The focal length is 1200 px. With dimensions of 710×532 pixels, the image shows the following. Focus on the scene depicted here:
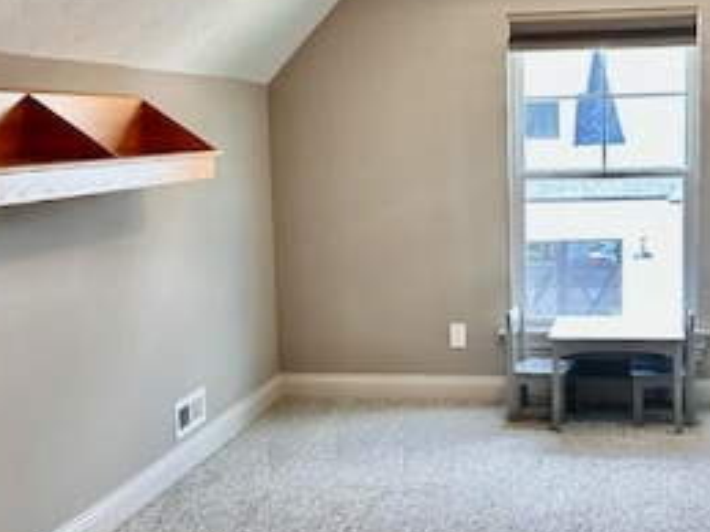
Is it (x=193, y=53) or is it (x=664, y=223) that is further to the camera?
(x=664, y=223)

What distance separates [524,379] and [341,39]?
1795mm

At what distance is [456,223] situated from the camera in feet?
18.5

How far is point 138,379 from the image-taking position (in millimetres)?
4274

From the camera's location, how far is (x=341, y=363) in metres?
5.83

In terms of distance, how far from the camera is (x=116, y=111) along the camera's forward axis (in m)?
3.91

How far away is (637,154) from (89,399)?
2.83 metres

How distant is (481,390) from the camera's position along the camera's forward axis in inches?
223

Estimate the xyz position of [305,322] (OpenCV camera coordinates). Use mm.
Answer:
(-234, 275, 5830)

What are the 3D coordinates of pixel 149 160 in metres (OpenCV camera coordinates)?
(-0.60, -0.31, 3.60)

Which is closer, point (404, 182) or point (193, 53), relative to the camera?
point (193, 53)

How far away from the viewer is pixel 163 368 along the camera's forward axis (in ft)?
14.7

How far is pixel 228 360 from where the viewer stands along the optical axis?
5.20 m

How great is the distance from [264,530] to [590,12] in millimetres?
2792

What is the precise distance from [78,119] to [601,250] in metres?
2.78

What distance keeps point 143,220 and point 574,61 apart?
2.24 m

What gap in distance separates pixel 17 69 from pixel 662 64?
3042 millimetres

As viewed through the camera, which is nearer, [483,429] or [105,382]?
[105,382]

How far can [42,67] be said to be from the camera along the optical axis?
3.63 m

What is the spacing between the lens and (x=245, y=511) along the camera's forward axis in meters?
4.16

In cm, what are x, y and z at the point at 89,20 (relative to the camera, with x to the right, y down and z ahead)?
(-79, -73, 368)
